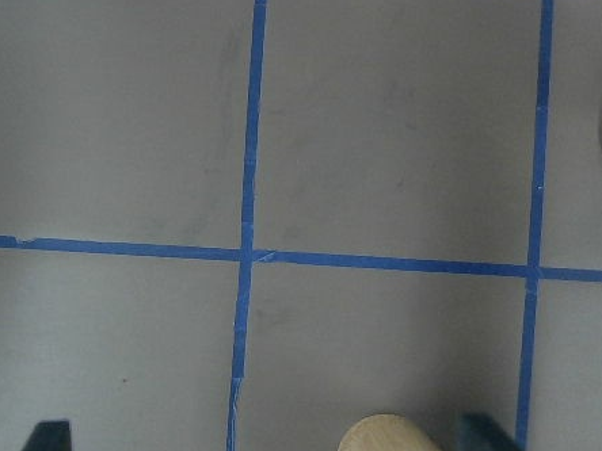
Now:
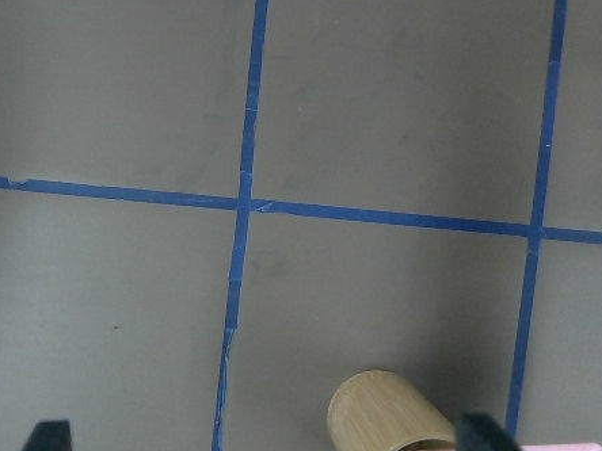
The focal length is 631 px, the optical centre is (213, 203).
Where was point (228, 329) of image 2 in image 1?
[235, 379]
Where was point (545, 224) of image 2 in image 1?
[542, 264]
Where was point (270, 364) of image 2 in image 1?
[278, 412]
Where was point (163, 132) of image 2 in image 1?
[165, 187]
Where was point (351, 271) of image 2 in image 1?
[354, 317]
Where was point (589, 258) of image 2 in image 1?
[586, 296]
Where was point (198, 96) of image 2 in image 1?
[198, 152]
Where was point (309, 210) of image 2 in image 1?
[310, 259]
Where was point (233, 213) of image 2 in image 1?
[236, 264]
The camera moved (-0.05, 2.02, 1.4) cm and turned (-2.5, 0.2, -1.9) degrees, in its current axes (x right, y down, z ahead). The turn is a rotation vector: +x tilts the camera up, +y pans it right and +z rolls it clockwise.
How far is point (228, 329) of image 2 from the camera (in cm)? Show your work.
Match in image 1: (235, 379)
Lens distortion: small
Without the rotation = (235, 379) rotated by (2.5, -0.2, 1.9) degrees = (227, 350)
Disparity in y = 350 - 329 = 21 px
Pixels from centre = 350 - 203 = 147 px
Depth = (focal length * move down - pixels from centre * move ahead) / disparity = (631 * 2.02 - 147 * 1.4) / 21 = (1274.62 - 205.8) / 21 = 1068.82 / 21 = 50.9 cm
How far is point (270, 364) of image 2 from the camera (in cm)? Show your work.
Match in image 1: (278, 412)
Lens distortion: small
Without the rotation = (278, 412) rotated by (2.5, -0.2, 1.9) degrees = (269, 384)
Disparity in y = 384 - 364 = 20 px
Pixels from centre = 384 - 203 = 181 px
Depth = (focal length * move down - pixels from centre * move ahead) / disparity = (631 * 2.02 - 181 * 1.4) / 20 = (1274.62 - 253.4) / 20 = 1021.22 / 20 = 51.1 cm
